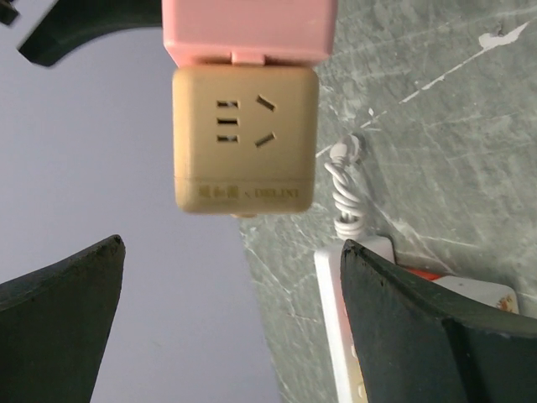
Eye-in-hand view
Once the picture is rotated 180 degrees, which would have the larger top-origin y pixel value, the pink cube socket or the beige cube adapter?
the pink cube socket

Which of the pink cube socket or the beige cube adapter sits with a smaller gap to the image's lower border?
the beige cube adapter

